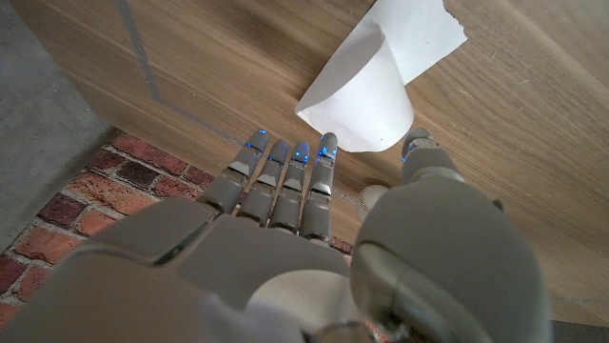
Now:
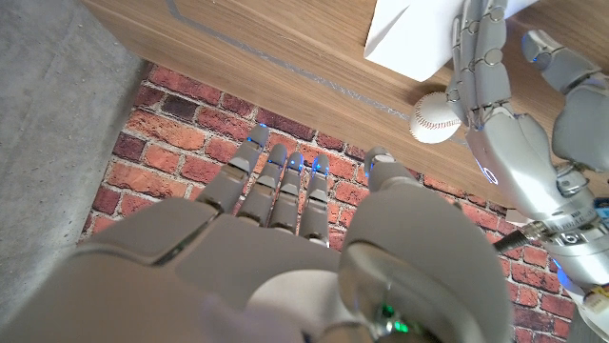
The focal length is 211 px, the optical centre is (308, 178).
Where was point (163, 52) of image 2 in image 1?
[135, 124]
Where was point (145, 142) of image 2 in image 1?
[85, 206]
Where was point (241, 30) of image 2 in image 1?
[214, 117]
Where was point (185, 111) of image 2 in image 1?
[142, 178]
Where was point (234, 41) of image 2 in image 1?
[207, 124]
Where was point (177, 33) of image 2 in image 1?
[154, 111]
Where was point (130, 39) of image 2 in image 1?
[105, 109]
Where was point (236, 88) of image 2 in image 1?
[203, 162]
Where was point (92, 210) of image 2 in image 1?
out of view
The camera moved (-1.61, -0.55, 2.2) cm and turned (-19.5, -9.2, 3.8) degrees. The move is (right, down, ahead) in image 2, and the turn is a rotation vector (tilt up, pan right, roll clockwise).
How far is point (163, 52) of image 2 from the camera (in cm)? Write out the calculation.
Same point in image 1: (135, 124)
Lens distortion: small, but non-square pixels can throw off triangulation
Depth by eye ≈ 50.3 cm
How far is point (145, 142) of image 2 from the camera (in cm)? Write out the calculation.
Same point in image 1: (85, 206)
Lens distortion: small
Without the rotation = (85, 206) rotated by (19.5, 9.2, -3.8) degrees = (146, 146)
Parallax in y = 146 − 142 = 4 px, too small to triangulate
Depth by eye ≈ 56.3 cm
